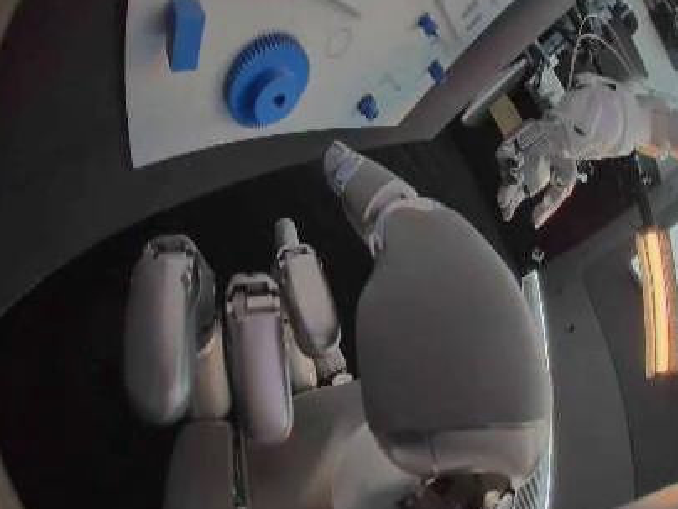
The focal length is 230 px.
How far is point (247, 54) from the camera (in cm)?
10.7
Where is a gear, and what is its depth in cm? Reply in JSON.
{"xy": [267, 79], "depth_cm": 11.8}
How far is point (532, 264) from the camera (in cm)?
280.7
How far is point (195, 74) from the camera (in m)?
0.097
